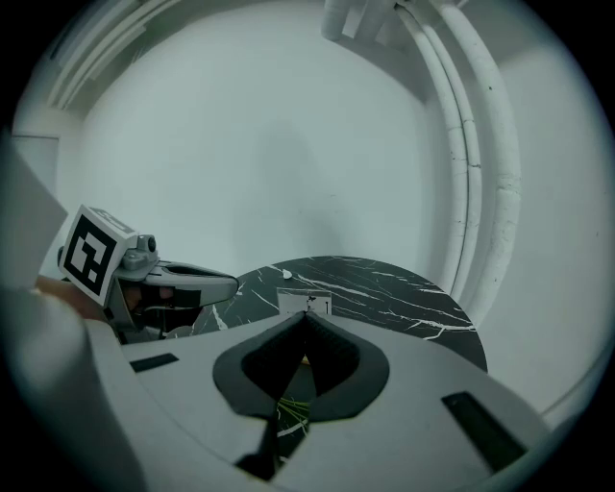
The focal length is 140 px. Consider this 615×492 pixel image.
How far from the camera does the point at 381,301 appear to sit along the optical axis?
1.152 feet

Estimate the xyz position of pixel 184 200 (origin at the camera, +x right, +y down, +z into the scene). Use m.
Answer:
(-0.646, -0.232, 0.610)

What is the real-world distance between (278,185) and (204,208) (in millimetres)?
396

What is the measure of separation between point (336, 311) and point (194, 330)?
0.395m

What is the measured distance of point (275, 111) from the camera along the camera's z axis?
0.515 meters

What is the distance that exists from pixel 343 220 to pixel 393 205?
0.267 meters

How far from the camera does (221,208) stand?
63.1 cm

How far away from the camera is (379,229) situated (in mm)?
672

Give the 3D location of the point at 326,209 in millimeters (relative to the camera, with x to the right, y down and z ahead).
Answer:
(82, -157, 647)

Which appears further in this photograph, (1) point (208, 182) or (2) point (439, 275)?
(2) point (439, 275)

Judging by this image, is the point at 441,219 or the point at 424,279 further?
the point at 441,219

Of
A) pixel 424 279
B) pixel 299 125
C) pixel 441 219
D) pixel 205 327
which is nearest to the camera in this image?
pixel 205 327

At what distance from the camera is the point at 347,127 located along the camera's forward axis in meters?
0.542

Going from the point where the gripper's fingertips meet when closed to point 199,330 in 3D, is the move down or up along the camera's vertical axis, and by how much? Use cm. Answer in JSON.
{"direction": "down", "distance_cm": 18.2}

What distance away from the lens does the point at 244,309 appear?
384mm

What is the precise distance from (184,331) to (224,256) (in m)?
0.445

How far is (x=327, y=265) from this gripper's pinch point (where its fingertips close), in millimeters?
501

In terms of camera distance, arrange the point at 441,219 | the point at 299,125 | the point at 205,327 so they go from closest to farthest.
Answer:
the point at 205,327
the point at 299,125
the point at 441,219

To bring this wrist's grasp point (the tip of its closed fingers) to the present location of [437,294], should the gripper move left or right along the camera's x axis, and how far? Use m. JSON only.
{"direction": "right", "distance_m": 0.372}

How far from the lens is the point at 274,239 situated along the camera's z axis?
0.680 metres

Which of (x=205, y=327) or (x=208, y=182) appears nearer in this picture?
(x=205, y=327)

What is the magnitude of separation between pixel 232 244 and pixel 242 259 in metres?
0.095

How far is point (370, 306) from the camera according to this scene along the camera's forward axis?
1.120 ft

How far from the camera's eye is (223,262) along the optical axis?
0.706m

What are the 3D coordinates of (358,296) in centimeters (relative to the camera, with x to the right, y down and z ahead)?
(14.4, 14.7, 38.6)

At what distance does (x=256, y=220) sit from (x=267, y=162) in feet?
0.879

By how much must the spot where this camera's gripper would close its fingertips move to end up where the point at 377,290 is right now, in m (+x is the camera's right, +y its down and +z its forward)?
(0.211, 0.084, 0.288)
